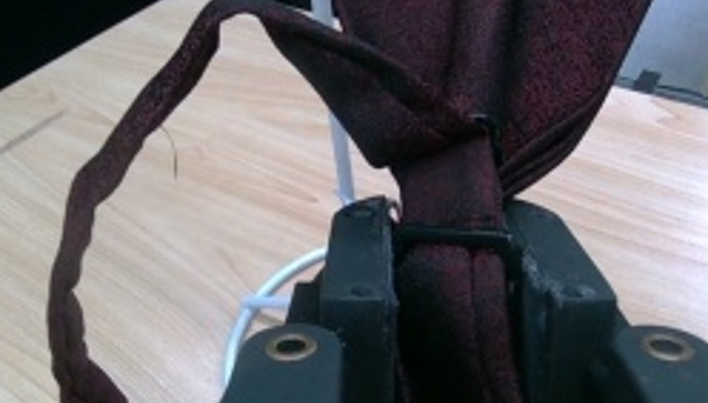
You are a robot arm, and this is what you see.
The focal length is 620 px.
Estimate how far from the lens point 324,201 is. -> Point 324,201 is at a depth of 14.2 in.
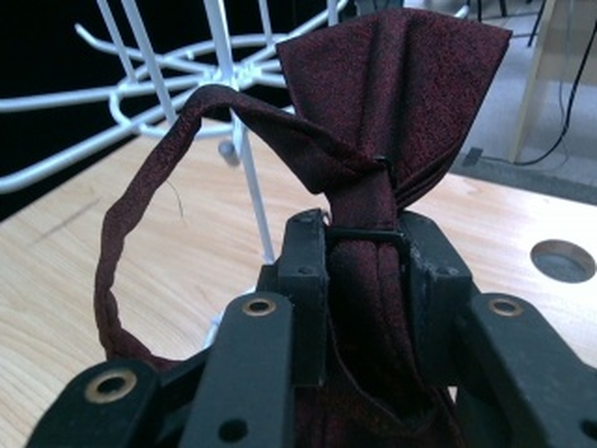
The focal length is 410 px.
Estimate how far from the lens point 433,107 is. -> Point 433,107 is at a depth of 3.7 in.
